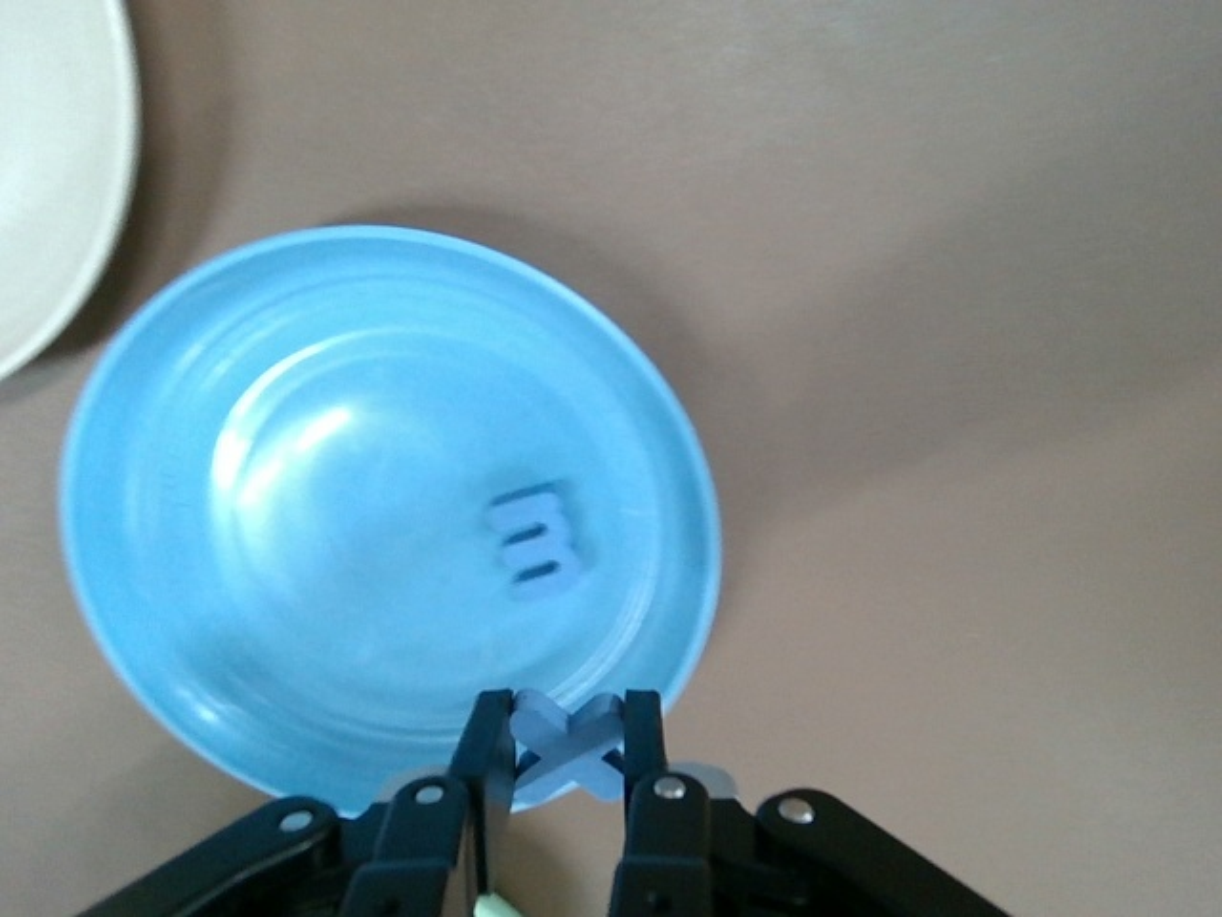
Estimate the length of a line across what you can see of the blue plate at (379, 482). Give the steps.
Real span ~ 19.3 cm
Edges: (80, 604), (674, 400)
Span in pixels = sqrt((674 - 80)**2 + (604 - 400)**2) = 628 px
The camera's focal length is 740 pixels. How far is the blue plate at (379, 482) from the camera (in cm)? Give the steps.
Depth = focal length * real span / span in pixels = 740 * 19.3 / 628 = 22.7 cm
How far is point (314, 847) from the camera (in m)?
0.105
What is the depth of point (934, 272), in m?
0.227
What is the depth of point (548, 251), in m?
0.225
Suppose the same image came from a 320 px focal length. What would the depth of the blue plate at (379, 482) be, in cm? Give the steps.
Depth = focal length * real span / span in pixels = 320 * 19.3 / 628 = 9.8 cm
